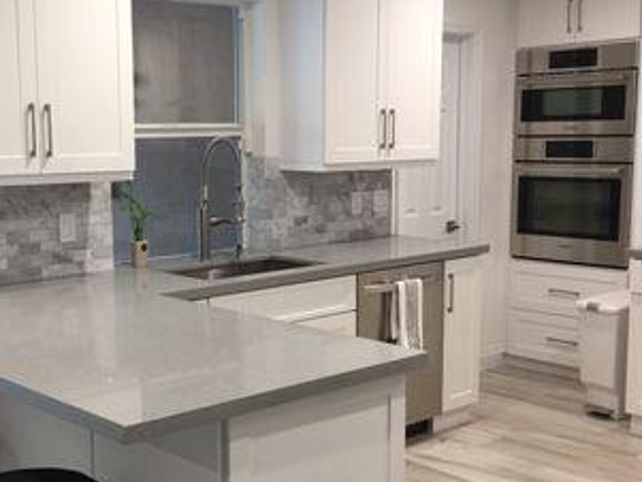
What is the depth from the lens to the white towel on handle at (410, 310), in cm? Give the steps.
Edges: (408, 278), (409, 348)
True size across the line of sight: about 30.9 cm
Size in pixels = sqrt((409 - 408)^2 + (348 - 278)^2) = 70 px
Focal length: about 940 px
Distance from the camera = focal length * true size / size in pixels = 940 * 30.9 / 70 = 414.9 cm
